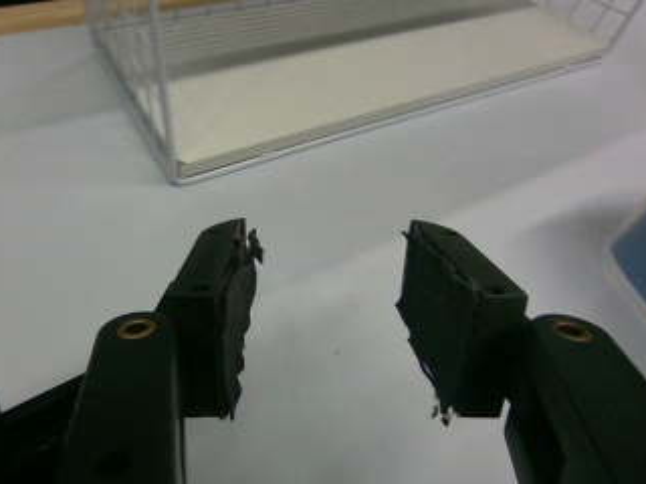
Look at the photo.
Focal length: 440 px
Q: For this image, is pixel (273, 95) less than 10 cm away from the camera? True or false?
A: false
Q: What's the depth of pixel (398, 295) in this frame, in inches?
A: 8.4 in
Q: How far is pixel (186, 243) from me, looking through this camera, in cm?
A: 21.3 cm
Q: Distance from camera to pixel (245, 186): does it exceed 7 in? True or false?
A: true
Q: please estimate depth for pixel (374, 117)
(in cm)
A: 29.0 cm
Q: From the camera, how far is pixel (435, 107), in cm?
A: 31.5 cm
